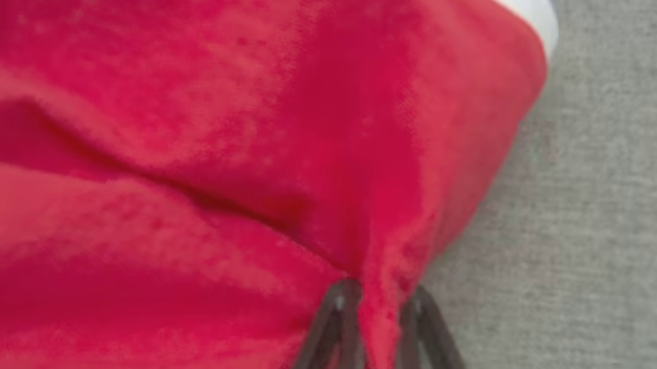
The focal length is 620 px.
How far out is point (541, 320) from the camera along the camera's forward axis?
10.0 centimetres

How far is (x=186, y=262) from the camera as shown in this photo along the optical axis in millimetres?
101

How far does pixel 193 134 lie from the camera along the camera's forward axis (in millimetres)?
104

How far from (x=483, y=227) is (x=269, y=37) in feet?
0.165

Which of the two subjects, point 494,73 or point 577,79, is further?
point 577,79

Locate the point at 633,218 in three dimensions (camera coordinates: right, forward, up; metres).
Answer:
(0.055, 0.109, -0.006)

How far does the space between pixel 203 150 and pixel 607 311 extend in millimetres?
71

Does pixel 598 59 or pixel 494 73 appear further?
pixel 598 59

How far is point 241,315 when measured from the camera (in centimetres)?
10.0

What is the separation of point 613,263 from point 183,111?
0.254 ft

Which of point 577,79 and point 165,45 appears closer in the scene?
point 165,45

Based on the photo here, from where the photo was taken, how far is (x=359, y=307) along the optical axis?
92 millimetres

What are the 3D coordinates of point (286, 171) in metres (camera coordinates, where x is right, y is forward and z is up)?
(-0.007, 0.103, 0.002)

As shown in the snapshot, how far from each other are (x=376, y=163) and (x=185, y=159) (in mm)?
31

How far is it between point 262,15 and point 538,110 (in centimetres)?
6.2

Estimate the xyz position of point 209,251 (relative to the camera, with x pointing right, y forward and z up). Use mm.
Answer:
(-19, 102, -11)

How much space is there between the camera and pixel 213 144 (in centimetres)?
10.3

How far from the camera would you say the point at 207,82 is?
104 mm

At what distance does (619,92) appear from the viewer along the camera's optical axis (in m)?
0.130

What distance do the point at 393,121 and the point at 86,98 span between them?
54mm

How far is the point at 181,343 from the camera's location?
0.099 m
